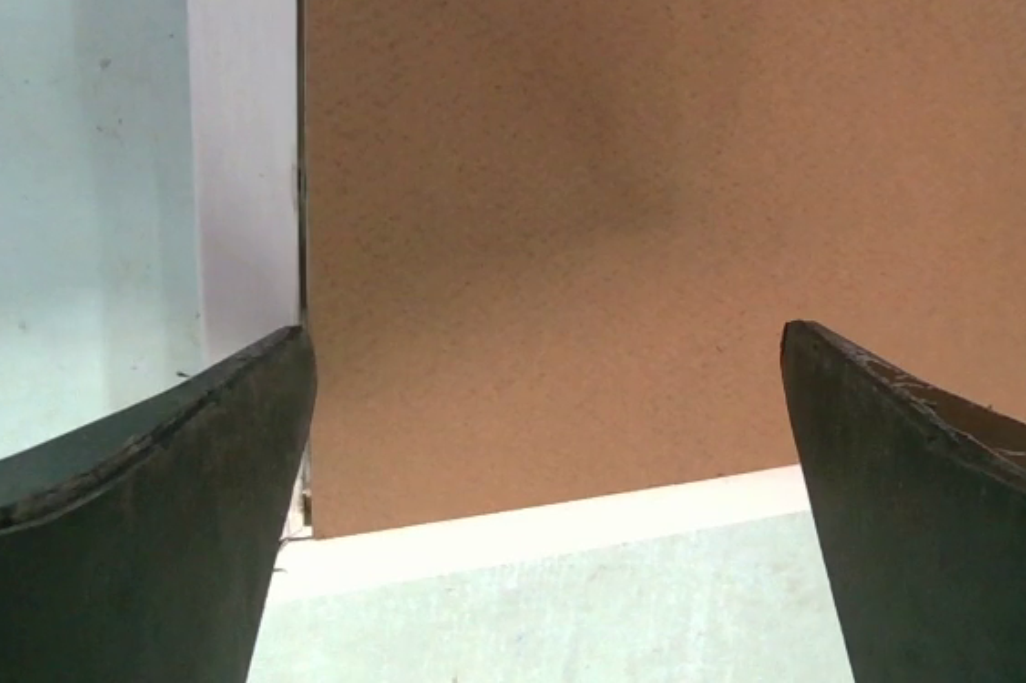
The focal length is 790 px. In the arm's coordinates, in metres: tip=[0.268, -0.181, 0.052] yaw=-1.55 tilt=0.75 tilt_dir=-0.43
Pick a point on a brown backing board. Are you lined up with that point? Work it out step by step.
Brown backing board: at (764, 68)
Where the gripper would land if lowered vertically: (519, 313)
Gap right in the picture ~ 0.059 m
Gap up in the picture ~ 0.052 m
Picture right, in the arm's axes = (cos(yaw), sin(yaw)) = (cos(-1.55), sin(-1.55)) = (0.021, -1.000)
Picture up, in the arm's axes = (-sin(yaw), cos(yaw)) = (1.000, 0.021)
Move = gap right * picture right + gap up * picture up = 0.059 * (0.021, -1.000) + 0.052 * (1.000, 0.021) = (0.053, -0.058) m
Target = tip + move = (0.268, -0.181) + (0.053, -0.058) = (0.321, -0.239) m
Length of the move = sqrt(0.053**2 + (-0.058)**2) = 0.079 m
Lined up (within 0.02 m)? 0.079 >= 0.02, so no
